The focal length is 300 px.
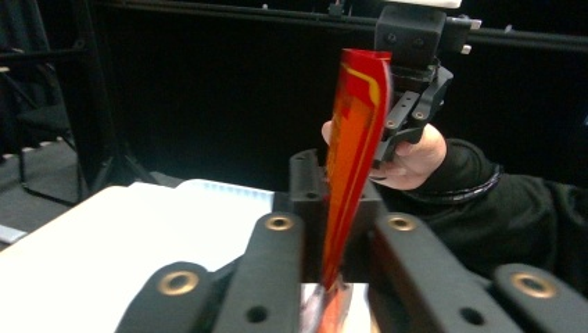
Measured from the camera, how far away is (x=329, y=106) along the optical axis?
118.8cm

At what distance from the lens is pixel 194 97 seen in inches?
52.79

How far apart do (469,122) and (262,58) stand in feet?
2.644

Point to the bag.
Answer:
(351,160)

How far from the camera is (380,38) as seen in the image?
0.222 m

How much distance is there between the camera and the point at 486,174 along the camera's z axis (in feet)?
1.040

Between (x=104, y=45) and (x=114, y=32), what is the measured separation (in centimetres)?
9.5

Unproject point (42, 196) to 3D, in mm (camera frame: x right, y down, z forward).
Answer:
(-1401, 164, 1659)

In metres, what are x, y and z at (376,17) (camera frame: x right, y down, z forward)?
(0.290, -0.527, 1.056)

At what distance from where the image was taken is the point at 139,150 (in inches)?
60.48

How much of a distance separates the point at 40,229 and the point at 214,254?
0.987ft

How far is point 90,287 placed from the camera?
401 millimetres

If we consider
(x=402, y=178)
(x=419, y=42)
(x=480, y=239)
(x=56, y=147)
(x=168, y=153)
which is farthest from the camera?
(x=56, y=147)

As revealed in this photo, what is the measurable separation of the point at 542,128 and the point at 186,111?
4.573 ft

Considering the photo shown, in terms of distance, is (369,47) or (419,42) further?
(369,47)

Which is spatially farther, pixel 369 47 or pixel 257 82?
pixel 257 82

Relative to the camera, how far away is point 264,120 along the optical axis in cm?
128.6

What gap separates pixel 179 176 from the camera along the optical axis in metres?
1.565
